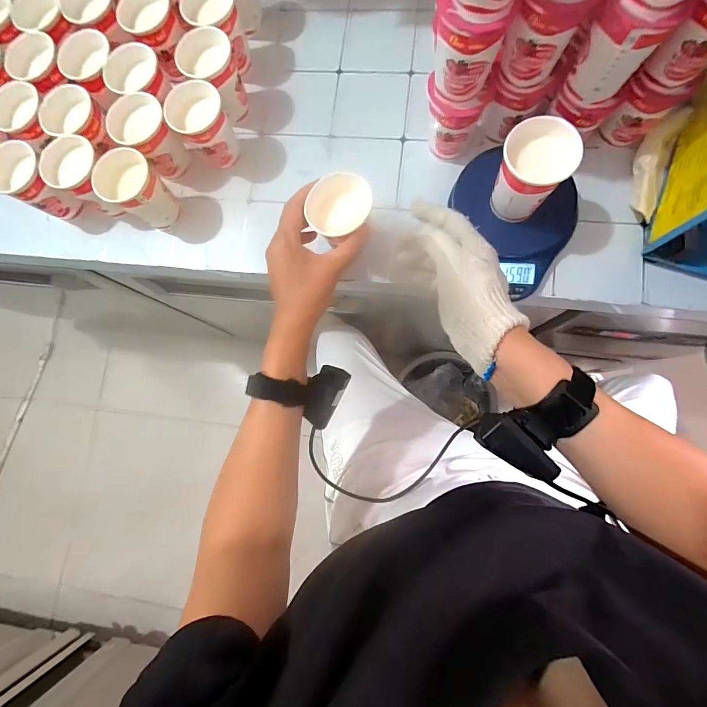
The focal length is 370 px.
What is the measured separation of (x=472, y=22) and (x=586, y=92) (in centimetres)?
14.2

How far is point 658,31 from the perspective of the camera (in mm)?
296

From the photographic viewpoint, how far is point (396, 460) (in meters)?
0.528

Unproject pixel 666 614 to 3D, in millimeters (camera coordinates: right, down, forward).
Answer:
(171, 142, 200)

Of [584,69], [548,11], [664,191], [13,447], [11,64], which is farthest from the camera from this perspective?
[13,447]

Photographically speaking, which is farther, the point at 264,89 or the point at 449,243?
the point at 264,89

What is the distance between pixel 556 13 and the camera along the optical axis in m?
0.305

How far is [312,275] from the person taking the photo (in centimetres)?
35.3

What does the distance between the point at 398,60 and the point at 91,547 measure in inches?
68.18

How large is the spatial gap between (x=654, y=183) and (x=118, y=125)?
2.084 feet

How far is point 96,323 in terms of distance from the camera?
4.477 ft

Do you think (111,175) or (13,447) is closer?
(111,175)

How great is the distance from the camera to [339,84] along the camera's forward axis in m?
0.510

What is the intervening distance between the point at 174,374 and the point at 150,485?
471 mm

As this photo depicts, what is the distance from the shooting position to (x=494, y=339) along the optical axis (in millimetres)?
293

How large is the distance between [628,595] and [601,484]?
0.328ft

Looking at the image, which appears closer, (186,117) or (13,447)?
(186,117)

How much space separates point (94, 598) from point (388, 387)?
150.4 cm

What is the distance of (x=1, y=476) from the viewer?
53.82 inches

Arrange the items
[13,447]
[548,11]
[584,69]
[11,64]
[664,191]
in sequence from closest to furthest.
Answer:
[548,11] < [584,69] < [664,191] < [11,64] < [13,447]

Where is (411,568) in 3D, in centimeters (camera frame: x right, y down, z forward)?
(3.7, 13.4, 22.9)

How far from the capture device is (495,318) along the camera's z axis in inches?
11.57

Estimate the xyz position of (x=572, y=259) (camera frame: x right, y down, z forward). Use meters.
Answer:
(0.260, -0.111, 0.434)
